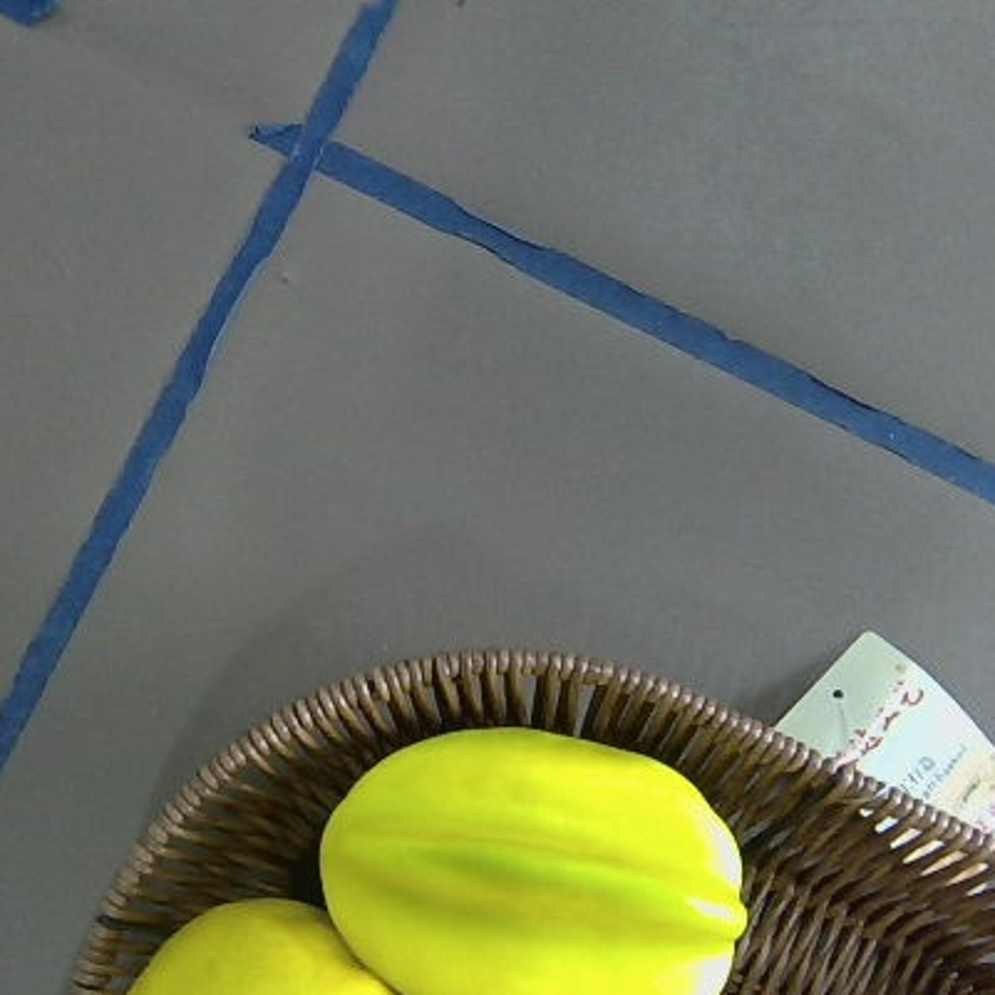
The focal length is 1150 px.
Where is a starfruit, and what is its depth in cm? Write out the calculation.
Pixel: (539, 882)
Endpoints: (324, 842), (742, 926)
Size in pixels = √((742 - 324)² + (926 - 842)²) = 426 px
Physical size ≈ 10.1 cm
Distance from the camera = focal length × physical size / size in pixels = 1150 × 10.1 / 426 = 27.3 cm
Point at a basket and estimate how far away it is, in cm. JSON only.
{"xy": [909, 944], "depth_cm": 31.5}
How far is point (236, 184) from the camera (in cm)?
33.9
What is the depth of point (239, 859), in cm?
31.2
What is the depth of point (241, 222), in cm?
33.8
